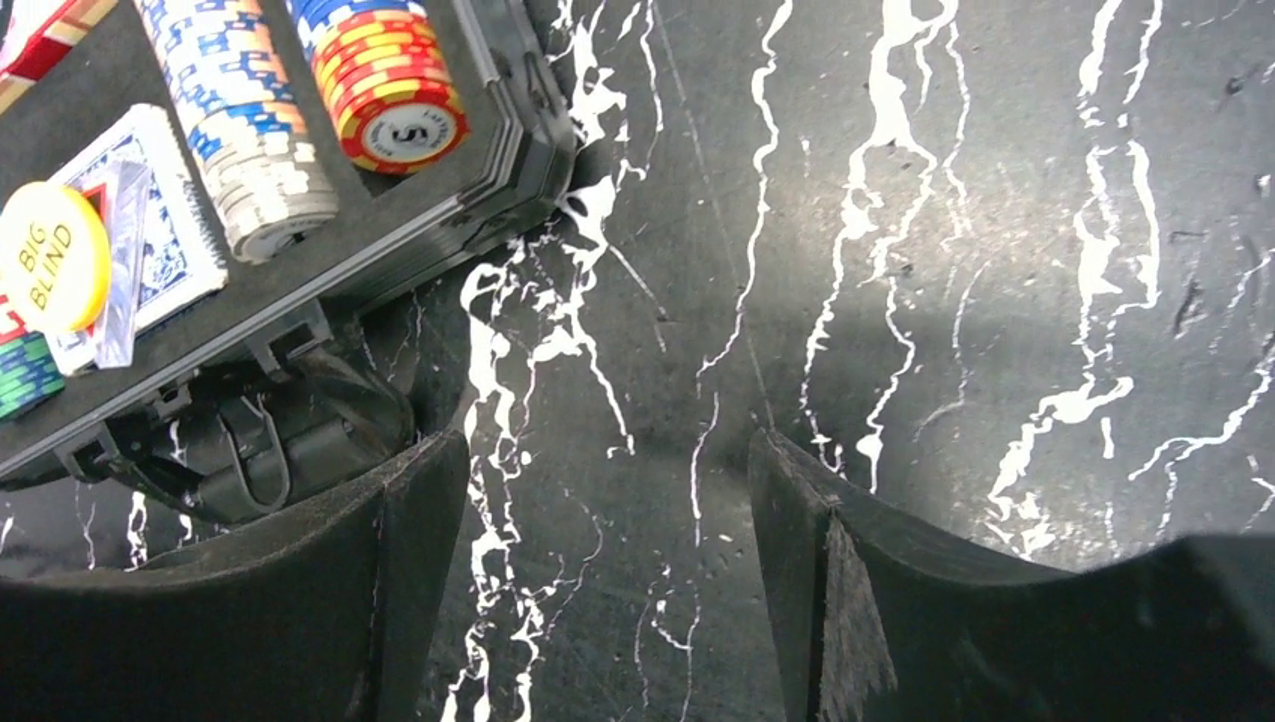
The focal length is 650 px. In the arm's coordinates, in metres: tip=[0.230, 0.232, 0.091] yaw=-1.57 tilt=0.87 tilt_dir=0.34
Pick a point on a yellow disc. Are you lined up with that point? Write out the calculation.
Yellow disc: pixel (54, 244)
Spot straight below the gripper: (698, 405)
Offset right in the picture ≈ -0.197 m
Offset up in the picture ≈ 0.055 m
Picture right, in the arm's axes = (cos(yaw), sin(yaw)) = (cos(-1.57), sin(-1.57)) = (0.001, -1.000)
Picture up, in the arm's axes = (-sin(yaw), cos(yaw)) = (1.000, 0.001)
Move = offset right × picture right + offset up × picture up = -0.197 × (0.001, -1.000) + 0.055 × (1.000, 0.001) = (0.055, 0.197) m
Goal = tip + move = (0.230, 0.232) + (0.055, 0.197) = (0.285, 0.429) m
Length of the move = √(0.055² + 0.197²) = 0.205 m
Lined up (within 0.02 m)? 0.205 ≥ 0.02, so no
